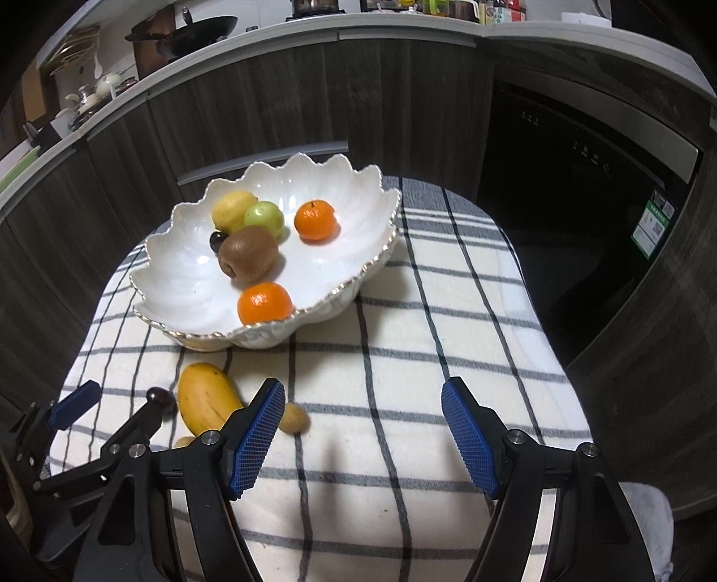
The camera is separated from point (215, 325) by 9 inches.
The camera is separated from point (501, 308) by 9 inches.
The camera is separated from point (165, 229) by 15 inches.
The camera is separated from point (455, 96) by 22 inches.
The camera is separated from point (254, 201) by 12 inches.
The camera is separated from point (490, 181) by 26 inches.
